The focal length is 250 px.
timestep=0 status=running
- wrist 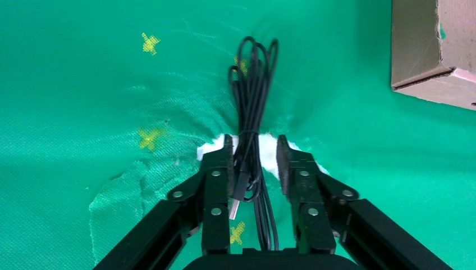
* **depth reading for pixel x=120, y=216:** 17.6 cm
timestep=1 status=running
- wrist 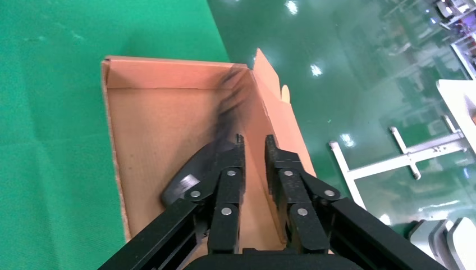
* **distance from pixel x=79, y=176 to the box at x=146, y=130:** 9.0 cm
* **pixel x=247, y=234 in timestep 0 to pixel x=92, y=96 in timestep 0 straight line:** 15.5 cm
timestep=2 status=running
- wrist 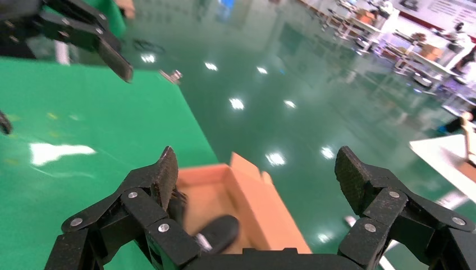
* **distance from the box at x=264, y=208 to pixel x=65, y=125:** 52.6 cm
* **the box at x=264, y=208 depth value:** 59.2 cm
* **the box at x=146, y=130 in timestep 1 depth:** 31.3 cm
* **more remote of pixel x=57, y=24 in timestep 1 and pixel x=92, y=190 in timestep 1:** Pixel x=57, y=24 in timestep 1
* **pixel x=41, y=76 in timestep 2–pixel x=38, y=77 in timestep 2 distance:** 0.8 cm
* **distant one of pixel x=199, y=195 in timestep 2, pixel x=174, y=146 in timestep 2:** Pixel x=174, y=146 in timestep 2
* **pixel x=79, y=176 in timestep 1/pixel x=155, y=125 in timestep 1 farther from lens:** Pixel x=155, y=125 in timestep 1
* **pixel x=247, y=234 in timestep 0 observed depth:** 19.2 cm
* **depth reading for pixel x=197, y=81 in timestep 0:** 19.0 cm
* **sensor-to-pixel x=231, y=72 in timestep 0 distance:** 19.3 cm
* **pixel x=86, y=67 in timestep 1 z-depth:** 31.7 cm
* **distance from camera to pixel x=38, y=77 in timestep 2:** 68.5 cm
